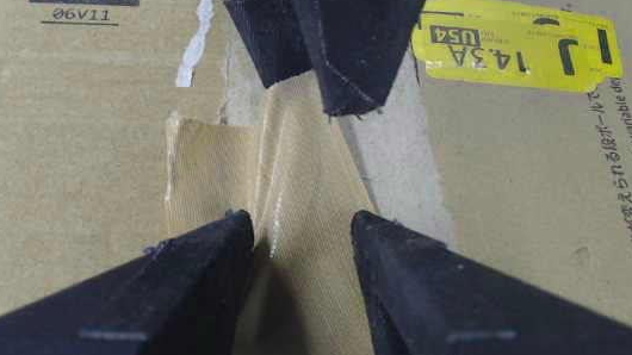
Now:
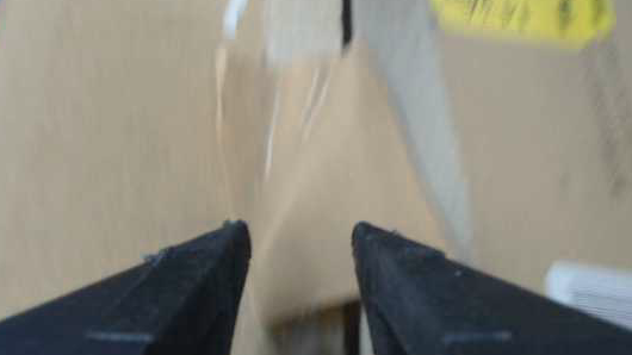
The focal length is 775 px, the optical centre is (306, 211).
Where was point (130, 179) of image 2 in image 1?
[60, 264]
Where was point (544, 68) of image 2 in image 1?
[546, 123]
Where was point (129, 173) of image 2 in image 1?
[59, 257]
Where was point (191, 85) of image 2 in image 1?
[137, 149]
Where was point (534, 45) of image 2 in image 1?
[534, 97]
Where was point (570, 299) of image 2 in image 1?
out of view
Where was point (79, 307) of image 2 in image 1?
on the gripper
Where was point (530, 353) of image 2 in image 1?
on the gripper
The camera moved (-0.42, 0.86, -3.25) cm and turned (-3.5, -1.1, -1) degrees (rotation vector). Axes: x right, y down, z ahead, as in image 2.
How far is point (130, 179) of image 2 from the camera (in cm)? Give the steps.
In image 1: (60, 264)
Lens distortion: small
With the camera's turn undone = (60, 264) rotated by (3.5, 1.1, 1) degrees = (76, 212)
Shift in x = 76 − 130 = -54 px
Pixels from centre = 76 − 306 = -230 px
Depth = (focal length × move right − pixels from centre × move ahead) / shift = (775 × (-0.42) − (-230) × (-3.25)) / (-54) = (-325.5 − 747.5) / (-54) = -1073 / (-54) = 19.9 cm
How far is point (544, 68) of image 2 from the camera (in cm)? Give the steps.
In image 1: (546, 123)
Lens distortion: small
With the camera's turn undone = (546, 123) rotated by (3.5, 1.1, 1) degrees = (567, 78)
Shift in x = 567 − 544 = 23 px
Pixels from centre = 567 − 306 = 261 px
Depth = (focal length × move right − pixels from centre × move ahead) / shift = (775 × (-0.42) − 261 × (-3.25)) / 23 = (-325.5 − (-848.25)) / 23 = 522.75 / 23 = 22.7 cm
